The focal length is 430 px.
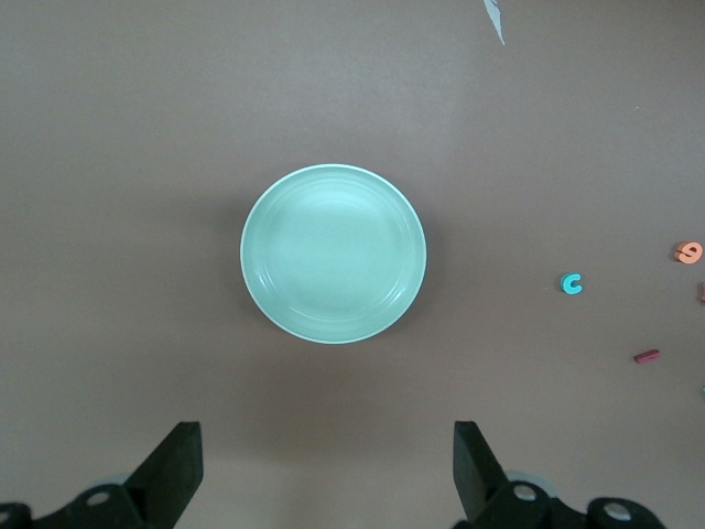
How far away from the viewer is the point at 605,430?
21.93 inches

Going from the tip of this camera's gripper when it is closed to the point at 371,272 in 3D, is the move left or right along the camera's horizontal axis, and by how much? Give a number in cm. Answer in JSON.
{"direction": "right", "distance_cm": 2.8}

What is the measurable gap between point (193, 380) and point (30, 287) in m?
0.208

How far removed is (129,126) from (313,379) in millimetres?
345

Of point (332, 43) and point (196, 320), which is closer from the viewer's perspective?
point (332, 43)

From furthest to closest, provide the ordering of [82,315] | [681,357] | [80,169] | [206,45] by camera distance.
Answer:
[681,357], [82,315], [80,169], [206,45]

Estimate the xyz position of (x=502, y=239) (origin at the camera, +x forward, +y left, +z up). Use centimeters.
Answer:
(48.0, -16.6, 3.3)

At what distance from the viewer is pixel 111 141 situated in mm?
436

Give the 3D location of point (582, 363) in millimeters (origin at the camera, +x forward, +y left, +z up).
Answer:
(528, -282, -117)

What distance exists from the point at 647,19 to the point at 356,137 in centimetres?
31.2

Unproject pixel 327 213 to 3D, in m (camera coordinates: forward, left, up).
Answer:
(0.461, 0.030, 0.060)

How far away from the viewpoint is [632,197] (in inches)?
18.61

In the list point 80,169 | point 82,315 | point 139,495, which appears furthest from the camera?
point 82,315

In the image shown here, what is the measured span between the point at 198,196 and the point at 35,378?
0.997ft

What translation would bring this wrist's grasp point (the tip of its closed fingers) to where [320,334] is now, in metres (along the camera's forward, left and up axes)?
(0.317, 0.030, -0.011)

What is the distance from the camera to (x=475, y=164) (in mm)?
457

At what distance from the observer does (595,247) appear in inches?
19.17

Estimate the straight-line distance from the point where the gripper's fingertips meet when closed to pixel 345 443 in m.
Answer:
0.416

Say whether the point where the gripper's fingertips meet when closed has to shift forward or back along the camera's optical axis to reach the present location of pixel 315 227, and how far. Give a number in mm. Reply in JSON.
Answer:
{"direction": "forward", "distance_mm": 300}

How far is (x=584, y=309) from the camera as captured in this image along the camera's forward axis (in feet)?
1.667

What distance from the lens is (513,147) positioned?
0.453m

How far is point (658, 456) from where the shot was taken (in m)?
0.572

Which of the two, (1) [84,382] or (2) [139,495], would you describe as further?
(1) [84,382]

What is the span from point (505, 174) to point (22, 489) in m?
0.712

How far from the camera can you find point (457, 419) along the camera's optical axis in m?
0.544

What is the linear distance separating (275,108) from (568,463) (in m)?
0.578

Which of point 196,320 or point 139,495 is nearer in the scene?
point 139,495
